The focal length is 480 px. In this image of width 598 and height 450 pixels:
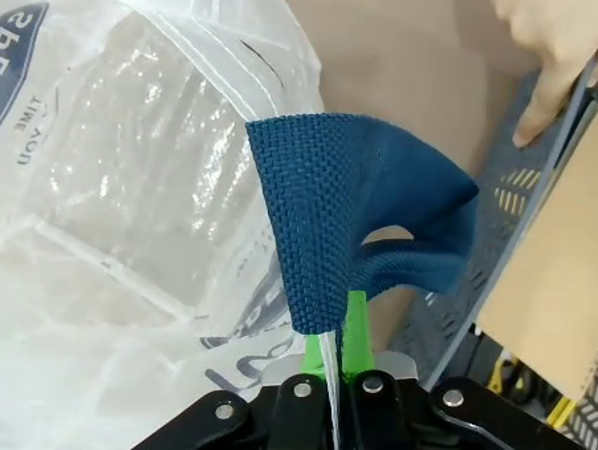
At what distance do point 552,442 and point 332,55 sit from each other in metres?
0.323

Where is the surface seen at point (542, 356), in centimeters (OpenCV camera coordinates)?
(20.9, 11.3, 36.6)

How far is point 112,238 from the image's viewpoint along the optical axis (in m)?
0.378

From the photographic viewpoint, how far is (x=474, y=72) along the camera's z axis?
353mm

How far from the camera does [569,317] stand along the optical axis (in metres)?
0.364

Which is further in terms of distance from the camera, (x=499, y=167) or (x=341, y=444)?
(x=499, y=167)

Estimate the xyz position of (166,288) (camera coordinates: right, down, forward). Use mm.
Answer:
(-108, 52, 379)

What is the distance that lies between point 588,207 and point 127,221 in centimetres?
38.1

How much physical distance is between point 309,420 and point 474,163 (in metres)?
0.318

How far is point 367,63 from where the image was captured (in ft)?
1.163

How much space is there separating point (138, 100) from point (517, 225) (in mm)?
291

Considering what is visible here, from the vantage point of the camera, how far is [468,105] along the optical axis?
358 mm

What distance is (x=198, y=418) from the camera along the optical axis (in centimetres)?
9.7

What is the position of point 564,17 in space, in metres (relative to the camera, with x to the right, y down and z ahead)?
(0.135, -0.104, 0.202)

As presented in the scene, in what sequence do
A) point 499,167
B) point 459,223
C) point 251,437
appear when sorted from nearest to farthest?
point 251,437 < point 459,223 < point 499,167

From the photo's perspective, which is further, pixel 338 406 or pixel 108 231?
pixel 108 231

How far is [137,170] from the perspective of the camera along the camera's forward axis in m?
0.371

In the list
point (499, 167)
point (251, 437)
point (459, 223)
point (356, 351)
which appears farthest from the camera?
point (499, 167)

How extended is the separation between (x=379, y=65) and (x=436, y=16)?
0.206 ft

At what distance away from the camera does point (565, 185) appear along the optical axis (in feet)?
1.129

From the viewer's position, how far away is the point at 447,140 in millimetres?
364

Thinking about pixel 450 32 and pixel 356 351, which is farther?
pixel 450 32
